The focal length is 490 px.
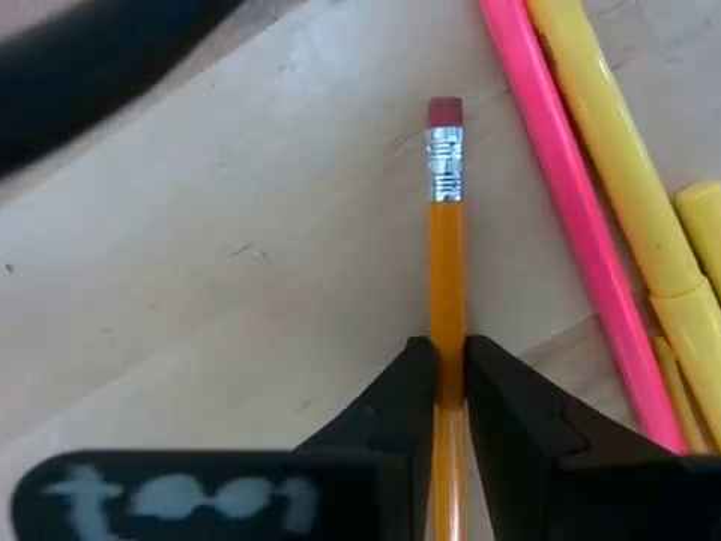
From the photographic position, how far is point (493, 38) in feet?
0.31

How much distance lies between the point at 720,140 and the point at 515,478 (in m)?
0.08

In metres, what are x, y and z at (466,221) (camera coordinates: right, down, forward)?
(0.023, -0.010, 0.102)

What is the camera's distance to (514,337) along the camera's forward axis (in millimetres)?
105

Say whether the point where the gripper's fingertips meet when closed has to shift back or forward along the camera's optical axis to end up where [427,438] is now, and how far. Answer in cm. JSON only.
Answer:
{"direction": "back", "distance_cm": 4.3}

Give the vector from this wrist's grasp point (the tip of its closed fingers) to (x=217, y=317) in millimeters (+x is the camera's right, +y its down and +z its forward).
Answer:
(-53, -9, 5)

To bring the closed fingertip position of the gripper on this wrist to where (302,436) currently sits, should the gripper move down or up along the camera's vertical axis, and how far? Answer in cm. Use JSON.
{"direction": "down", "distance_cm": 1.9}

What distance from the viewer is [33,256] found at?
11.5 centimetres

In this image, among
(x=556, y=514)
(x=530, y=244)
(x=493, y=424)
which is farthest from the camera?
(x=530, y=244)

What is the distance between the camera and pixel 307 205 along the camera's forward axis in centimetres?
10.6

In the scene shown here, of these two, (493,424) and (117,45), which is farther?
(117,45)

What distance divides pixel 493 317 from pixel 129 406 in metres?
0.09

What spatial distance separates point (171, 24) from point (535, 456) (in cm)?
10.4

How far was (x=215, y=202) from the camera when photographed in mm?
108

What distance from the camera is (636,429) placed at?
10.4cm

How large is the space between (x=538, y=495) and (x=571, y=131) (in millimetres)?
68

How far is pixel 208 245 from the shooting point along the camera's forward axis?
110 mm

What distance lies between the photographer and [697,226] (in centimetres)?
9.3

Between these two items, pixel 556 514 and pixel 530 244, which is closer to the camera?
pixel 556 514

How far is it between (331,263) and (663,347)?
2.92 inches

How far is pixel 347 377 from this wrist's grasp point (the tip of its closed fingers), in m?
0.03

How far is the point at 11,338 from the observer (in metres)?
0.12

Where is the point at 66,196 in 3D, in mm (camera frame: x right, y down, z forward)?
(-63, -16, 112)

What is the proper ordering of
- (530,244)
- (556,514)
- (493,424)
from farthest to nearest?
(530,244), (493,424), (556,514)

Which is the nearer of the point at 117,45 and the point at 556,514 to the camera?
the point at 556,514

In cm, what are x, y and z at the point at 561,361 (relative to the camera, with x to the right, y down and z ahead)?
(4.5, 2.0, 10.4)

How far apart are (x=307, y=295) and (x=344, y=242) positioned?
1.4 centimetres
